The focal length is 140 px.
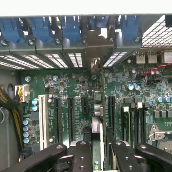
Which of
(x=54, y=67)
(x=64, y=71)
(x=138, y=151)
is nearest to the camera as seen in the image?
(x=138, y=151)

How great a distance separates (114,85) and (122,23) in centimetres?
12.8

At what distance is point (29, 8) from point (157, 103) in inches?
8.38

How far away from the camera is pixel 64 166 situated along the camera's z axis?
0.307ft

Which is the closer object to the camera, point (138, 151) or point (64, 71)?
point (138, 151)

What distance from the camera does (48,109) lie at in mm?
214

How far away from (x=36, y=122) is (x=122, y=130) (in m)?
0.131

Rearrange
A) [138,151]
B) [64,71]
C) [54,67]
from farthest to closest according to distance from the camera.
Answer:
[64,71]
[54,67]
[138,151]

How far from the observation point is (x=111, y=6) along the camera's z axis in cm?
6.8

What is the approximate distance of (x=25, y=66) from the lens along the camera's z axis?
0.180 m

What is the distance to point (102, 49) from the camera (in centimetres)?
12.0

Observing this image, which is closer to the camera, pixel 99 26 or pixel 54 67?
pixel 99 26

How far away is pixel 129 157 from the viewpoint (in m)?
0.083

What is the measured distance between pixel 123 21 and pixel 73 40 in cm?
3.7

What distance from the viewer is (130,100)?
0.693 feet

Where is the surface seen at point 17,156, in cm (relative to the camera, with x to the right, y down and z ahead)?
(-10.2, 10.4, 20.8)

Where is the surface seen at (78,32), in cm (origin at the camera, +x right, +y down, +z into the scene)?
(-0.5, -3.7, 9.8)

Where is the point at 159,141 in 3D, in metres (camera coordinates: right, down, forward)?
(0.115, 0.086, 0.213)

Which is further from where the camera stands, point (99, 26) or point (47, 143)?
point (47, 143)

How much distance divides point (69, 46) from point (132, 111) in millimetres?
149

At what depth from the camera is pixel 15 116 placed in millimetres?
198

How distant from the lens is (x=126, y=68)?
217 mm

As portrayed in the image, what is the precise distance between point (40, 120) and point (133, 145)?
5.67 inches
